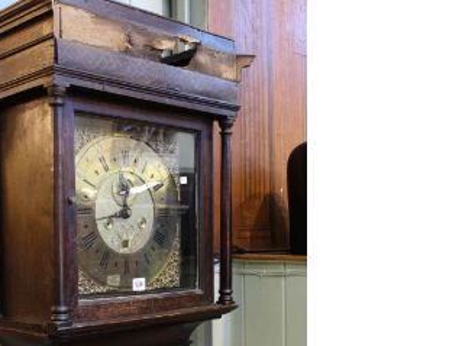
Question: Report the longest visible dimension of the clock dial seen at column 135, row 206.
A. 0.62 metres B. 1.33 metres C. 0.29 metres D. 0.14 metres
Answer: C

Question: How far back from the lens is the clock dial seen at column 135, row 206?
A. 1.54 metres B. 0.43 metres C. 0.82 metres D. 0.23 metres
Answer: A

